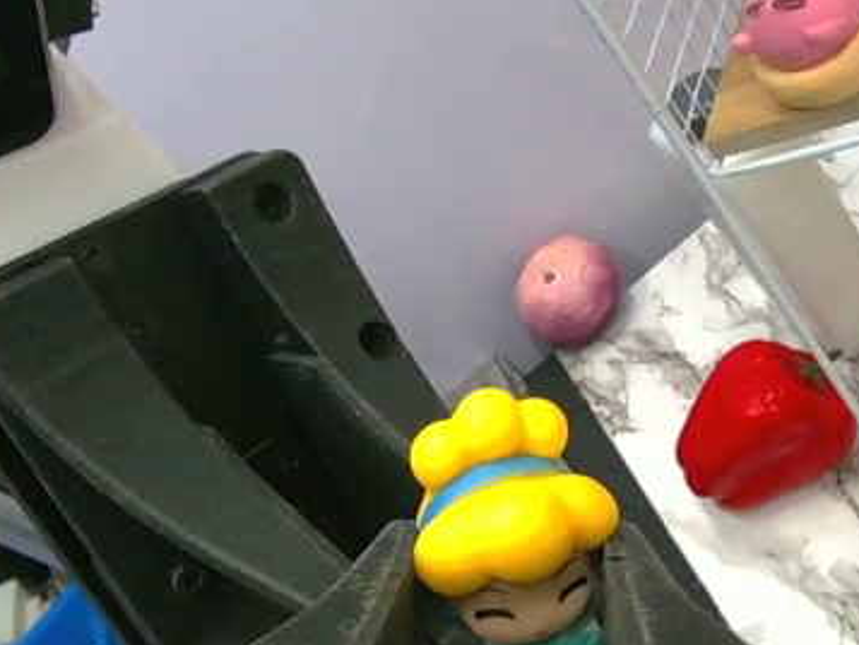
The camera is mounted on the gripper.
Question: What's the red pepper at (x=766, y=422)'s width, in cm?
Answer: 9.0 cm or so.

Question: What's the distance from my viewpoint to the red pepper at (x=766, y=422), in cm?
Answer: 46.6 cm, roughly.

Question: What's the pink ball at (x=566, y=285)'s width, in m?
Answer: Something like 0.076 m.

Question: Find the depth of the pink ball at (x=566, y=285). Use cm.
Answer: The camera is 63.9 cm from the pink ball at (x=566, y=285).

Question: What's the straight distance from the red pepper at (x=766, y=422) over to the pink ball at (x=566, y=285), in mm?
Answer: It comes to 218 mm.

